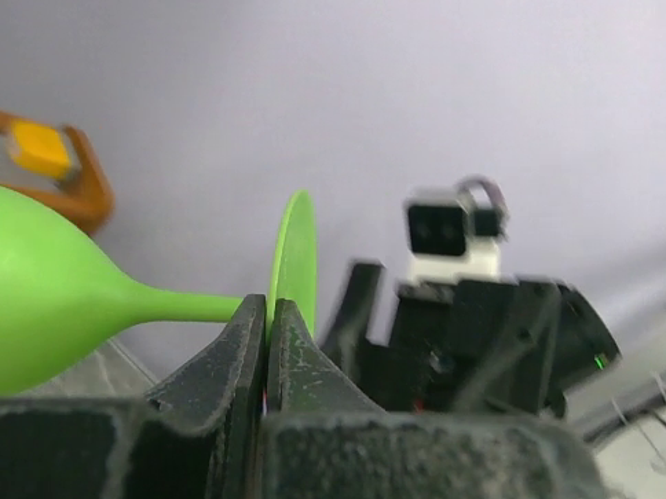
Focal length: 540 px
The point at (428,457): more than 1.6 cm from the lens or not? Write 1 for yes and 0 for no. 1
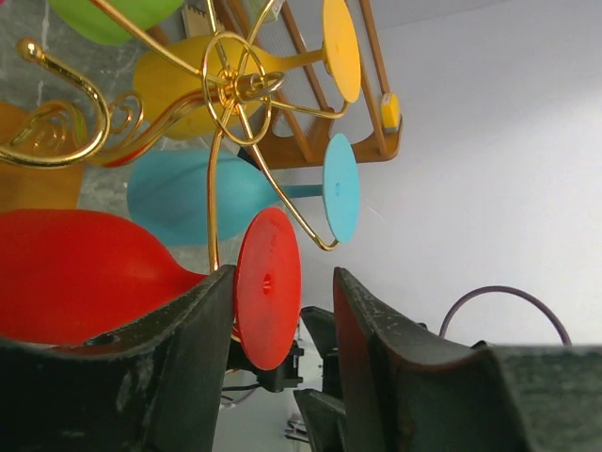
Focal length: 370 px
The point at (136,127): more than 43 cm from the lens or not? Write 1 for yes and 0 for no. 0
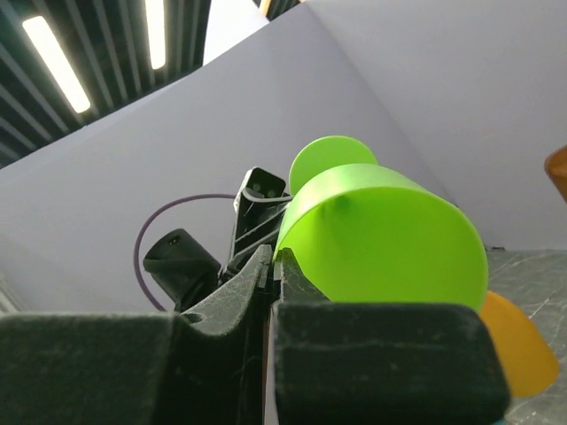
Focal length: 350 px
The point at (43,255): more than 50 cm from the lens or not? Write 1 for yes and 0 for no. 1
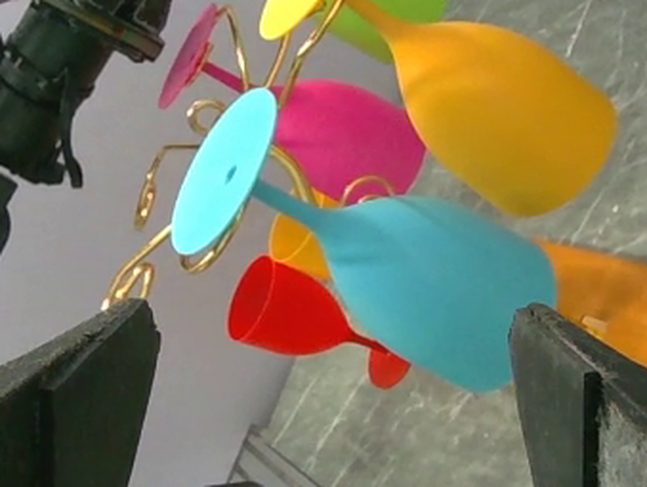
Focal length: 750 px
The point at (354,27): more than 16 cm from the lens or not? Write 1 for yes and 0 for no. 1
